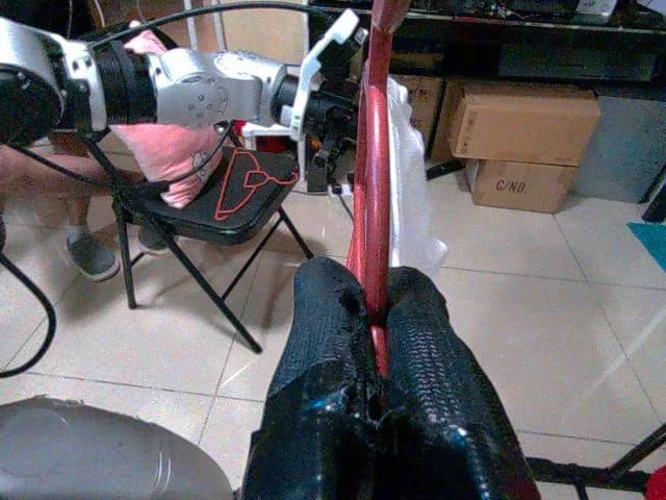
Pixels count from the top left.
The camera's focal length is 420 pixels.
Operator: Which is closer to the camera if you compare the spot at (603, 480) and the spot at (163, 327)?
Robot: spot at (603, 480)
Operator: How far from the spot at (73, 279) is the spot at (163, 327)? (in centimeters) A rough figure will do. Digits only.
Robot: 34
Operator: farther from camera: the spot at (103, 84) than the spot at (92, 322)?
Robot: No.
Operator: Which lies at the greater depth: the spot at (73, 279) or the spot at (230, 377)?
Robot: spot at (73, 279)
